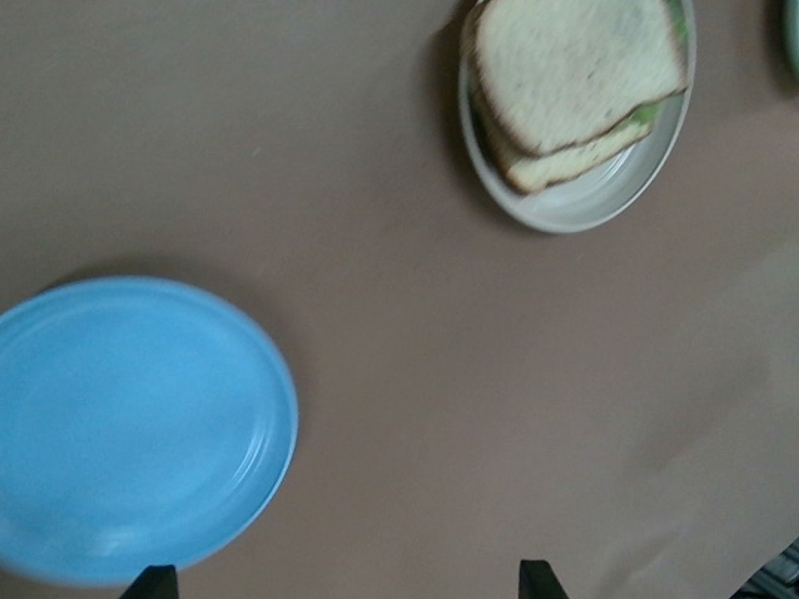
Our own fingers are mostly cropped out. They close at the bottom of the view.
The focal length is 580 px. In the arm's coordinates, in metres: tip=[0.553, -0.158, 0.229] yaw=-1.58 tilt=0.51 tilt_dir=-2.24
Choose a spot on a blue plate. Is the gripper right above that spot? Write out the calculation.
Blue plate: pixel (109, 433)
Going straight down, the gripper lands at: (223, 335)
Gap right in the image ~ -0.075 m
Gap up in the image ~ -0.053 m
Image right, in the arm's axes = (cos(yaw), sin(yaw)) = (cos(-1.58), sin(-1.58)) = (-0.009, -1.000)
Image up, in the arm's axes = (-sin(yaw), cos(yaw)) = (1.000, -0.009)
Move = gap right * image right + gap up * image up = -0.075 * (-0.009, -1.000) + (-0.053) * (1.000, -0.009) = (-0.052, 0.075) m
Target = tip + move = (0.553, -0.158) + (-0.052, 0.075) = (0.501, -0.083) m
Length of the move = sqrt((-0.052)**2 + 0.075**2) = 0.091 m
Lined up (within 0.02 m)? 0.091 >= 0.02, so no
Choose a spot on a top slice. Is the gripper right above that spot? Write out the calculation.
Top slice: pixel (565, 64)
Going straight down, the gripper lands at: (223, 335)
Gap right in the image ~ 0.238 m
Gap up in the image ~ 0.151 m
Image right, in the arm's axes = (cos(yaw), sin(yaw)) = (cos(-1.58), sin(-1.58)) = (-0.009, -1.000)
Image up, in the arm's axes = (-sin(yaw), cos(yaw)) = (1.000, -0.009)
Move = gap right * image right + gap up * image up = 0.238 * (-0.009, -1.000) + 0.151 * (1.000, -0.009) = (0.149, -0.239) m
Target = tip + move = (0.553, -0.158) + (0.149, -0.239) = (0.702, -0.397) m
Length of the move = sqrt(0.149**2 + (-0.239)**2) = 0.282 m
Lined up (within 0.02 m)? 0.282 >= 0.02, so no
